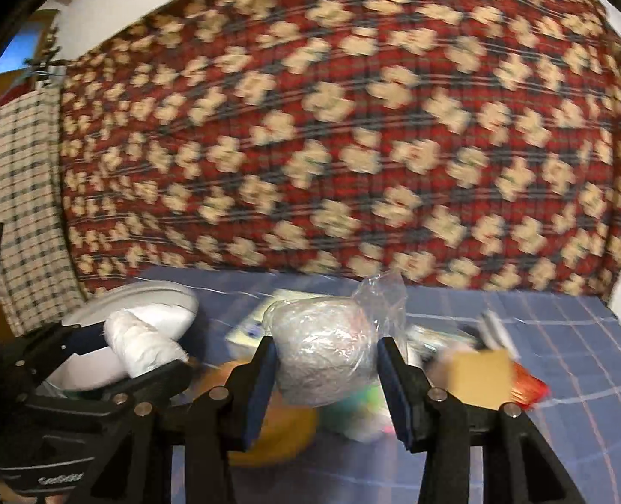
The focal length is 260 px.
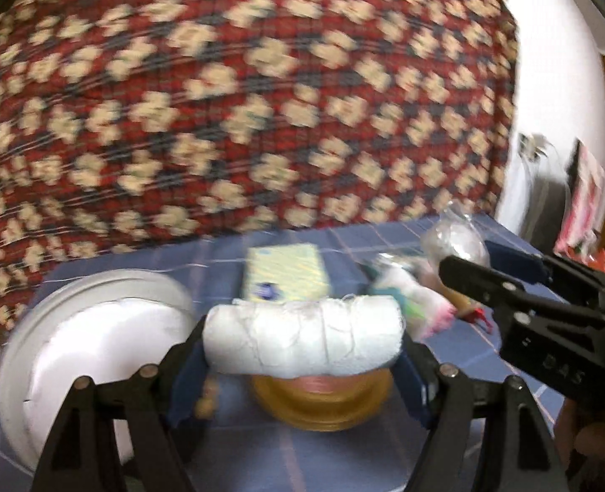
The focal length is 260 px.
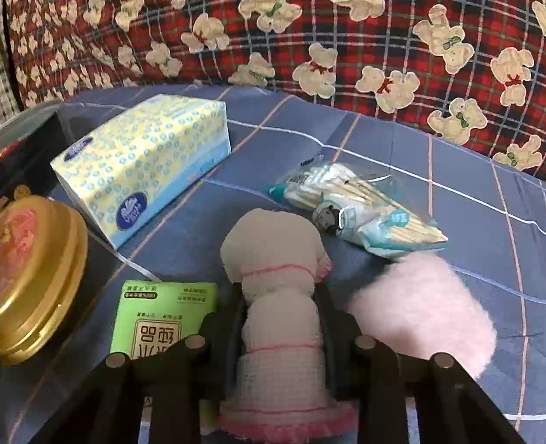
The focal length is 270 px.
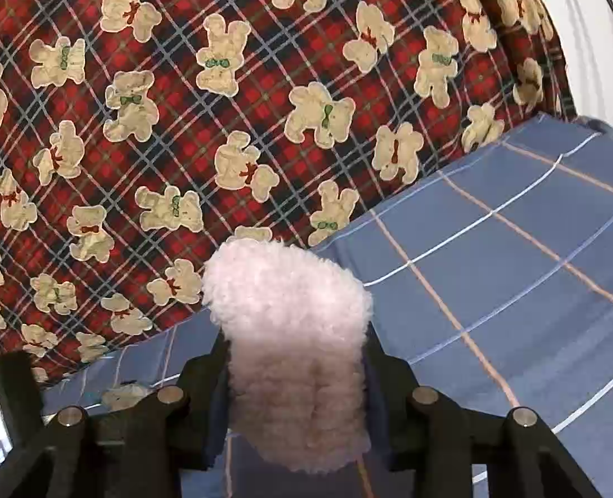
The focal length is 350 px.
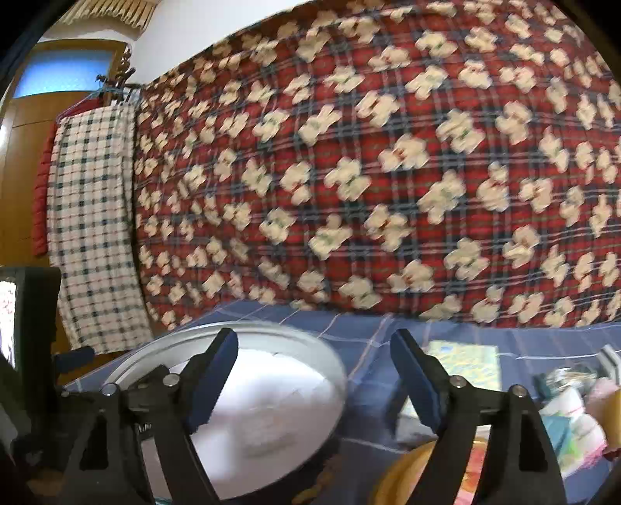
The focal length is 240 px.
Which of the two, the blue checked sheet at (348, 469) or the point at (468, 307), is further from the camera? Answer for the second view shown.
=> The more distant is the point at (468, 307).
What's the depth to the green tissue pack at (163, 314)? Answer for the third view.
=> Roughly 10.5 centimeters from the viewpoint.
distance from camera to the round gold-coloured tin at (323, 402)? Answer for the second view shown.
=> I'd say 15.7 centimeters.
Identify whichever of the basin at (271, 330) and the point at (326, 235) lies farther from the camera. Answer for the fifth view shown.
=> I think the point at (326, 235).
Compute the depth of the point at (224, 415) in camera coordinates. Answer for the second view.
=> The camera is 18.5 centimeters from the point at (224, 415).
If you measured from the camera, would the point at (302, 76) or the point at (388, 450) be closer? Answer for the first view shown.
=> Closer: the point at (388, 450)
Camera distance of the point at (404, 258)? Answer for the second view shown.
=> About 38.4 centimeters from the camera.
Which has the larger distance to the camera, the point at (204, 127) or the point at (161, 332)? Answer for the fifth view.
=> That would be the point at (161, 332).
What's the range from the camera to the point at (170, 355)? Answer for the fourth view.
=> 35.1 centimeters, roughly.
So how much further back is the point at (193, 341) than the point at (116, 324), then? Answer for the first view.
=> My estimate is 21.4 centimeters.
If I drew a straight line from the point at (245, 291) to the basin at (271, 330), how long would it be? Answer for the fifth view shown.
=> roughly 29.7 centimeters
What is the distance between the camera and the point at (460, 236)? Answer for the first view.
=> 43.1 centimeters.
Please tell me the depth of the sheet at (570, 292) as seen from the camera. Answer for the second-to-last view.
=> Close to 17.1 centimeters.
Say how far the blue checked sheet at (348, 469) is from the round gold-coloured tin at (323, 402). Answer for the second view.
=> I get 7.0 centimeters.
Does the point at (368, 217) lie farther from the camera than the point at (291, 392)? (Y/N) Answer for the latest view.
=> Y
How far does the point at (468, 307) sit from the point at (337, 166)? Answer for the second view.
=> Around 34.9 centimeters.
